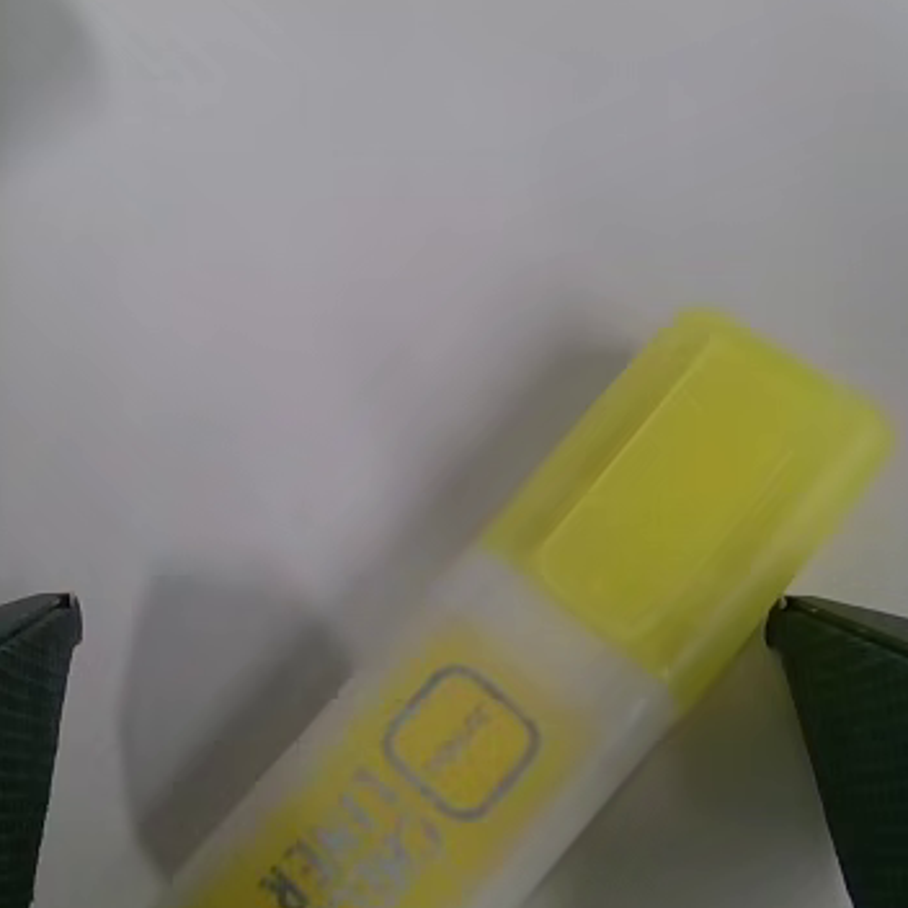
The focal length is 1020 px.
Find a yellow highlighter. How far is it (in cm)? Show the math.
Location: (393, 842)
Endpoints: (335, 702), (540, 879)
Span in pixels = √((540 − 335)² + (879 − 702)²) = 271 px
Physical span ≈ 2.3 cm
Depth = focal length × physical span / span in pixels = 1020 × 2.3 / 271 = 8.7 cm
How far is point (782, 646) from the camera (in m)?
0.10
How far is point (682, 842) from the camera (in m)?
0.10
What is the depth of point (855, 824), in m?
0.08
